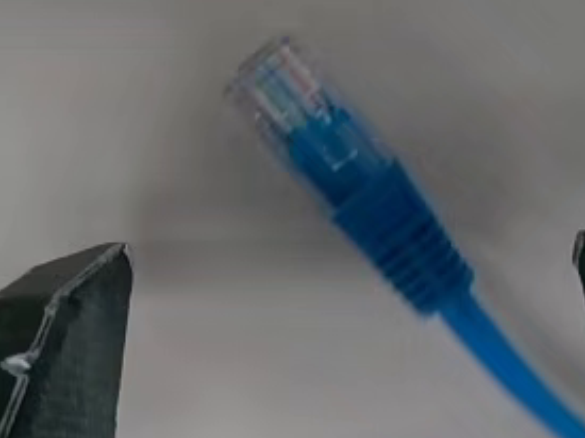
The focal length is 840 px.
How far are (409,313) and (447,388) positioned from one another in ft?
0.04

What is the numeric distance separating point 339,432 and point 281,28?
0.176ft

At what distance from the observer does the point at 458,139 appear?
0.11m

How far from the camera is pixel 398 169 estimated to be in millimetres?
105

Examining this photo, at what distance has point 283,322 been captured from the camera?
0.11 m

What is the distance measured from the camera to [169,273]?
106mm

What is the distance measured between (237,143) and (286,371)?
0.03m

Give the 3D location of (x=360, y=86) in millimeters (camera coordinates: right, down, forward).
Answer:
(8, -17, 104)

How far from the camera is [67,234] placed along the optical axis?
0.10 metres

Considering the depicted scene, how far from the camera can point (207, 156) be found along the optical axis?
104mm

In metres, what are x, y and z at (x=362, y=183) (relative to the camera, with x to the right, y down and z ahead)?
(0.009, -0.004, 0.105)

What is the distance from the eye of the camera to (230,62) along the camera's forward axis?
10.1 cm

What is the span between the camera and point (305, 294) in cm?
10.9

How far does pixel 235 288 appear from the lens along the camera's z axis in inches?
4.23

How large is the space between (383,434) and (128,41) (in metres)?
0.06

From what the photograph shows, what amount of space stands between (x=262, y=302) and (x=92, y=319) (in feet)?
0.09

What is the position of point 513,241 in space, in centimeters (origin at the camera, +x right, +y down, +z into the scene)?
(2.9, 0.3, 11.3)

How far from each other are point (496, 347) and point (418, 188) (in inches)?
1.01
